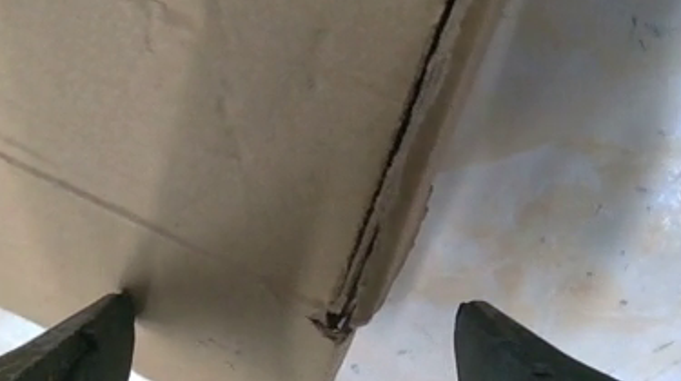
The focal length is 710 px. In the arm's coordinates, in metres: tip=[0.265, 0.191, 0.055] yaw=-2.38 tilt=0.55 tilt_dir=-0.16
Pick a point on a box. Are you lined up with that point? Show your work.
Box: pixel (73, 44)
Going straight down, the gripper lands at: (287, 323)
Offset right in the picture ≈ -0.037 m
Offset up in the picture ≈ 0.057 m
Picture right, in the arm's axes = (cos(yaw), sin(yaw)) = (cos(-2.38), sin(-2.38)) = (-0.724, -0.690)
Picture up, in the arm's axes = (-sin(yaw), cos(yaw)) = (0.690, -0.724)
Move = offset right × picture right + offset up × picture up = -0.037 × (-0.724, -0.690) + 0.057 × (0.690, -0.724) = (0.066, -0.016) m
Goal = tip + move = (0.265, 0.191) + (0.066, -0.016) = (0.331, 0.175) m
Length of the move = √(0.066² + (-0.016)²) = 0.068 m
Lined up (within 0.02 m)? 0.068 ≥ 0.02, so no
